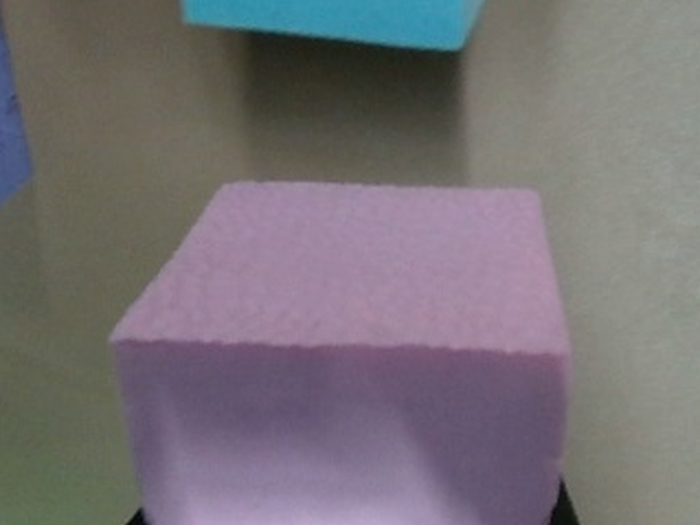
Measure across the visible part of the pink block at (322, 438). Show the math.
Actual size ≈ 5.7 cm
Endpoints: (130, 429), (559, 451)
Apparent size = √((559 − 130)² + (451 − 429)²) = 430 px
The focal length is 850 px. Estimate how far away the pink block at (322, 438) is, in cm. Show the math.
Distance from the camera = focal length × actual size ÷ apparent size = 850 × 5.7 ÷ 430 = 11.3 cm
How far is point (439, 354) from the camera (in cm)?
10.7
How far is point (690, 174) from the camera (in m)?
0.234
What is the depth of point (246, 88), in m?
0.242
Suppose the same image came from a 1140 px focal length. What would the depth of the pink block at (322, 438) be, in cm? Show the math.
Distance from the camera = focal length × actual size ÷ apparent size = 1140 × 5.7 ÷ 430 = 15.1 cm
